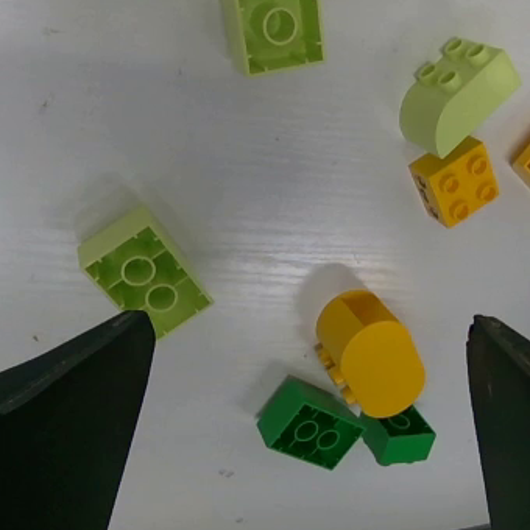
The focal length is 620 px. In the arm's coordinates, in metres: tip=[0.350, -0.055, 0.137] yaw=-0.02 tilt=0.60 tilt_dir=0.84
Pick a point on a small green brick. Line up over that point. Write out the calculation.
Small green brick: pixel (304, 424)
Where the gripper would land: (188, 181)
Error right in the picture ≈ 0.047 m
Error up in the picture ≈ -0.133 m
Picture right, in the arm's axes = (cos(yaw), sin(yaw)) = (cos(-0.02), sin(-0.02)) = (1.000, -0.020)
Picture up, in the arm's axes = (-sin(yaw), cos(yaw)) = (0.020, 1.000)
Move = error right × picture right + error up × picture up = 0.047 × (1.000, -0.020) + (-0.133) × (0.020, 1.000) = (0.044, -0.134) m
Target = tip + move = (0.350, -0.055) + (0.044, -0.134) = (0.394, -0.189) m
Length of the move = √(0.044² + (-0.134)²) = 0.141 m
Already lined up (within 0.02 m)? 0.141 ≥ 0.02, so no
